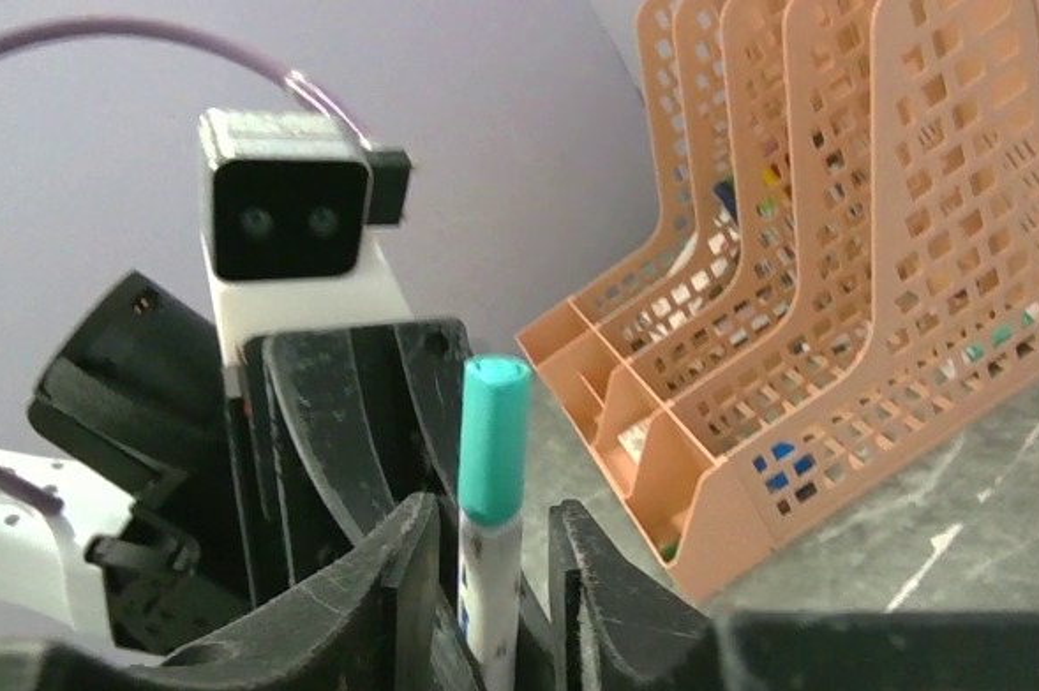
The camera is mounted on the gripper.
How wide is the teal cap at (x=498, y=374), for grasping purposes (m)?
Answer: 0.013 m
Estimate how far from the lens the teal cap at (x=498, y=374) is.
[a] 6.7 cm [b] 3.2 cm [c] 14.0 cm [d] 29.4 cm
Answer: c
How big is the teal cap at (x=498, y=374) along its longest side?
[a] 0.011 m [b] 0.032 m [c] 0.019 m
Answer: b
